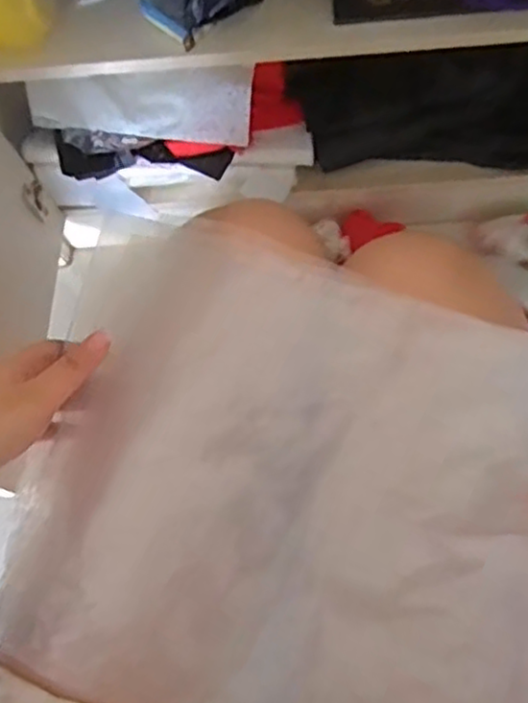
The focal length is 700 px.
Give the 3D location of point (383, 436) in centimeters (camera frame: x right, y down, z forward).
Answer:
(6.6, 4.6, 38.0)

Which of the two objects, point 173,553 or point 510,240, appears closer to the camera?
point 173,553

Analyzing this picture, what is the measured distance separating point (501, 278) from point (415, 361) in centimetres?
53.9

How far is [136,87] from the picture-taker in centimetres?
76.1

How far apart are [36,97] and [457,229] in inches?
21.90

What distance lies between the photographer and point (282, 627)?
38.1 centimetres

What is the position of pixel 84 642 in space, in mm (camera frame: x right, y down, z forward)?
(-95, 155, 394)

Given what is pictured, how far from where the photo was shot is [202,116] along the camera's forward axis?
771mm

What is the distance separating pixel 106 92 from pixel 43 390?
1.519ft

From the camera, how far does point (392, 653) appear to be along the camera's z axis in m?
0.36

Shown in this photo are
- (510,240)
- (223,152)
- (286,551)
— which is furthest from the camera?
(510,240)

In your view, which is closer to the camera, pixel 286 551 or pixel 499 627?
pixel 499 627

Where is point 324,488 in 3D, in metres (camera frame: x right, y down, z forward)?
(0.033, 0.075, 0.388)

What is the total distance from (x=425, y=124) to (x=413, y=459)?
601 millimetres

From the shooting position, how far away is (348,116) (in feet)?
2.72

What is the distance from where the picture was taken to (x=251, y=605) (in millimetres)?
386

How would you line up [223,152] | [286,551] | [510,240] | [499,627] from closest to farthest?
[499,627] → [286,551] → [223,152] → [510,240]

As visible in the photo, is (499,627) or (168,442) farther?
(168,442)

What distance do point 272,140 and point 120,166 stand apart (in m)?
0.18

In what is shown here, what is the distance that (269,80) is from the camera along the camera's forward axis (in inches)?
32.62

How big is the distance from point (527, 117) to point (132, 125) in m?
0.48

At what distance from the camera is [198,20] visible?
2.049 ft

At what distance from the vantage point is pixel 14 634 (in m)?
0.43
